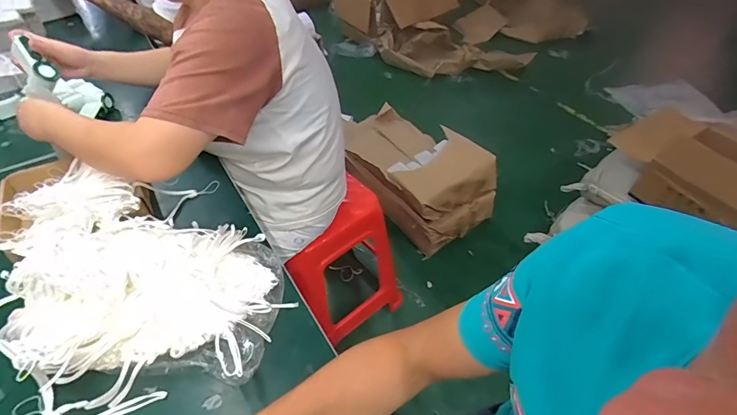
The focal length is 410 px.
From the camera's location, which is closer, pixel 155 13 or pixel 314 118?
pixel 314 118

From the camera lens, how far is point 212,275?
0.542 metres

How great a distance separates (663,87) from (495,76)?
0.864 meters

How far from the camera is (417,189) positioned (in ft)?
4.146

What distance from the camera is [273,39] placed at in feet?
2.078

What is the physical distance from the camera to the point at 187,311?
0.508 m

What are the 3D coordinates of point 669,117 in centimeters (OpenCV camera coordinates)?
(91.4, -27.4, 123.9)

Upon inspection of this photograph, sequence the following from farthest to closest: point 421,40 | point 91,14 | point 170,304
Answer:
point 421,40 → point 91,14 → point 170,304

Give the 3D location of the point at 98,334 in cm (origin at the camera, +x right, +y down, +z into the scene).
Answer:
(-31.4, 14.8, 47.5)

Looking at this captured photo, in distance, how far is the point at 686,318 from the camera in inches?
9.39

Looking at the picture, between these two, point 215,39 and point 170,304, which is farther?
point 215,39

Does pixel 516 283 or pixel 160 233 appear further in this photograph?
pixel 160 233

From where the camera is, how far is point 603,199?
1336 mm

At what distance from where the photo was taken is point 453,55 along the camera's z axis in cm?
240.2

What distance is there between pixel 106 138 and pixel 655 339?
24.53 inches

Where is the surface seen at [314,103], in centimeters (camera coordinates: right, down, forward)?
(-9.8, -18.9, 74.3)

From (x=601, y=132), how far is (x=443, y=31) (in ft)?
3.445

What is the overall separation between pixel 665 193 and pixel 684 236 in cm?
102.2

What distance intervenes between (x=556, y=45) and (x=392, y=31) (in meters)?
0.963

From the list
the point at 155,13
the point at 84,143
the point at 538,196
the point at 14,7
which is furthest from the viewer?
the point at 538,196

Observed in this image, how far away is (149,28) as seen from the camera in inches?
43.32

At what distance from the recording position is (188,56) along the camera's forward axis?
572 mm

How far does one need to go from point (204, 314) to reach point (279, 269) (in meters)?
0.120
